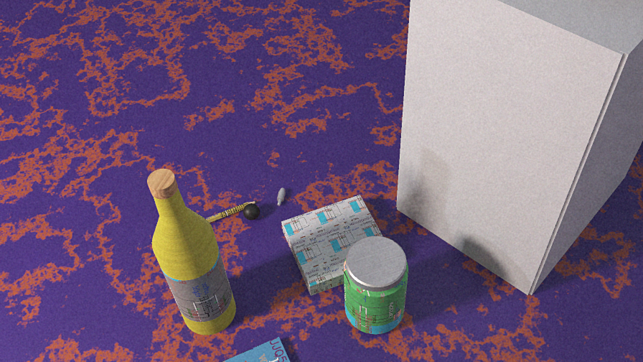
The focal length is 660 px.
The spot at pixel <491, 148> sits 81 cm from the camera.
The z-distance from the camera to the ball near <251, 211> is 103 cm.
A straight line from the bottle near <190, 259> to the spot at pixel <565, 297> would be 53 cm long.
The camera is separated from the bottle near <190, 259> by 79 cm.
